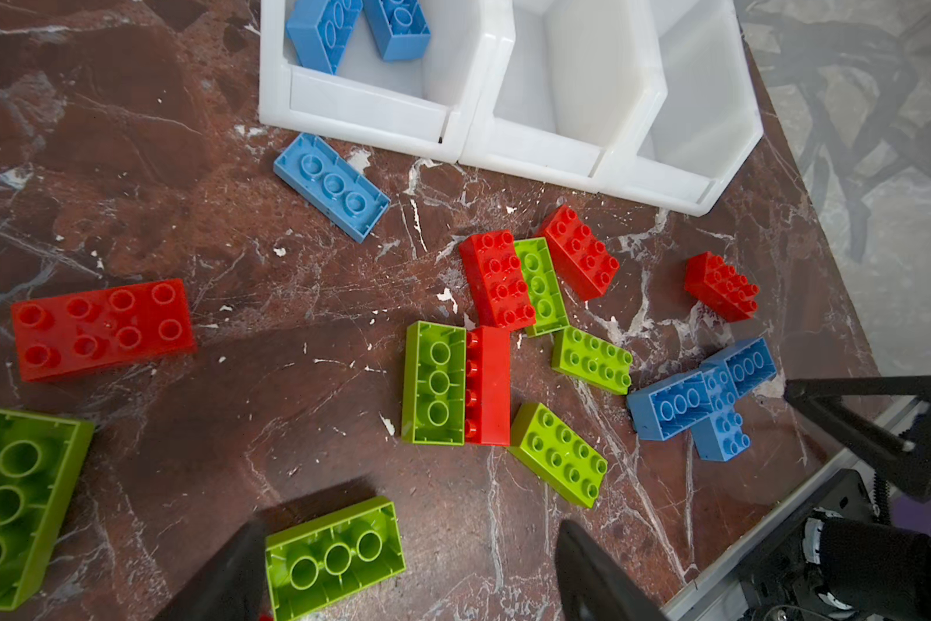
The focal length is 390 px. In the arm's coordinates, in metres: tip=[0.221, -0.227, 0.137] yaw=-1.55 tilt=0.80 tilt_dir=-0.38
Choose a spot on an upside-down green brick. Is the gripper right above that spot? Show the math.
Upside-down green brick: at (334, 561)
Where the gripper would land: (315, 484)
Offset right in the image ≈ 0.008 m
Offset up in the image ≈ -0.031 m
Image right, in the arm's axes = (cos(yaw), sin(yaw)) = (cos(-1.55), sin(-1.55)) = (0.021, -1.000)
Image up, in the arm's axes = (-sin(yaw), cos(yaw)) = (1.000, 0.021)
Move = offset right * image right + offset up * image up = 0.008 * (0.021, -1.000) + (-0.031) * (1.000, 0.021) = (-0.031, -0.009) m
New position = tip + move = (0.221, -0.227) + (-0.031, -0.009) = (0.190, -0.236) m
Distance to move = sqrt((-0.031)^2 + (-0.009)^2) = 0.032 m
Lined up (within 0.02 m)? 0.032 >= 0.02, so no
